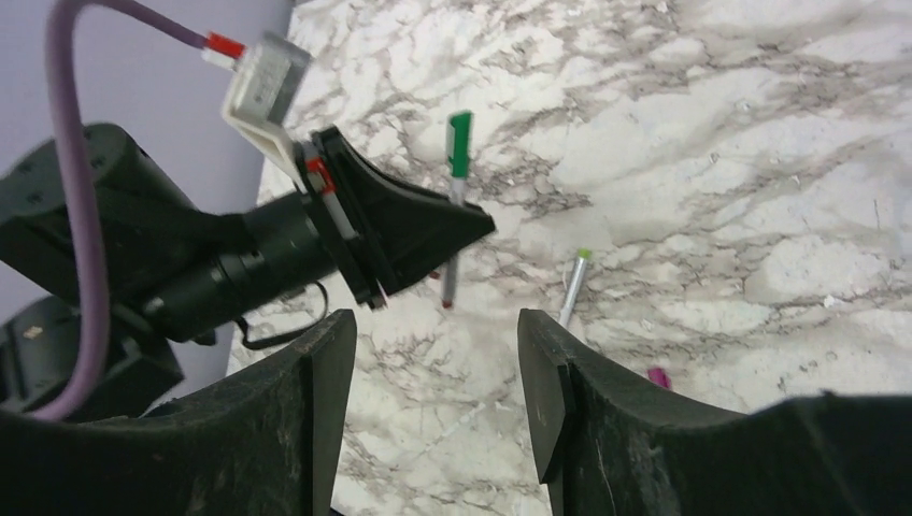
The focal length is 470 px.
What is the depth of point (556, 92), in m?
0.462
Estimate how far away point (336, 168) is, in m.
0.249
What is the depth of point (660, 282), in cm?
38.2
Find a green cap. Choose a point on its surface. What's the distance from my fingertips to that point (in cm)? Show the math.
Where the fingertips would meet: pixel (437, 318), depth ~ 14.9 cm
Green cap: pixel (457, 171), depth ~ 30.7 cm
Forward = object depth - fingertip depth = 30.7 - 14.9 = 15.8 cm
Right of the fingertips ~ 0.6 cm
Down from the fingertips ~ -7.7 cm
Straight-line distance = sqrt(forward**2 + right**2 + down**2) = sqrt(15.8**2 + 0.6**2 + (-7.7)**2) = 17.6 cm
